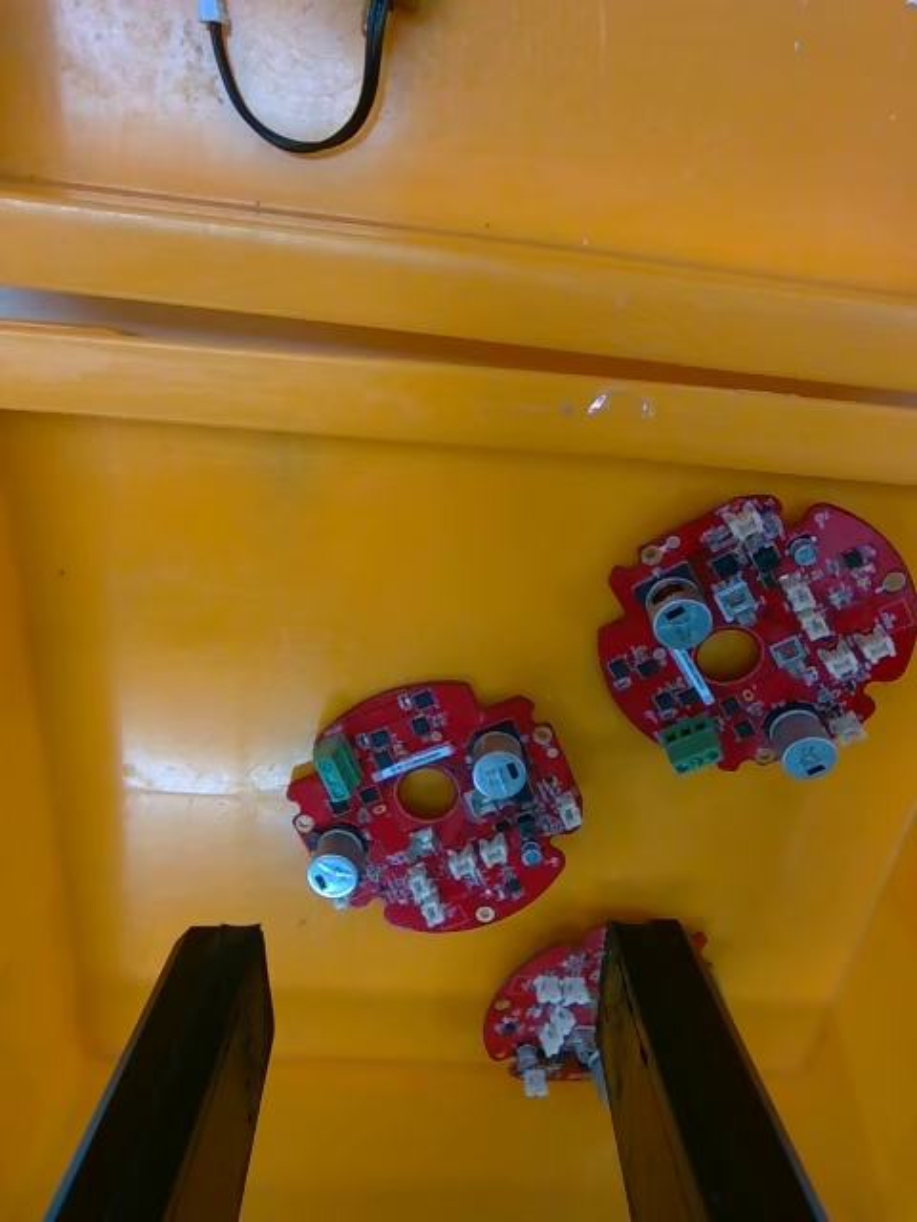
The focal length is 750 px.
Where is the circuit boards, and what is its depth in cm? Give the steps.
Position in the image: (430, 802)
Endpoints: (304, 841), (569, 774)
Size in pixels = √((569 - 304)² + (841 - 774)²) = 273 px
Physical size ≈ 9.2 cm
Depth = focal length × physical size / size in pixels = 750 × 9.2 / 273 = 25.3 cm
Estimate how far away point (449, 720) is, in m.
0.240
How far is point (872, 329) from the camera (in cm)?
13.8
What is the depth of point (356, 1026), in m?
0.297
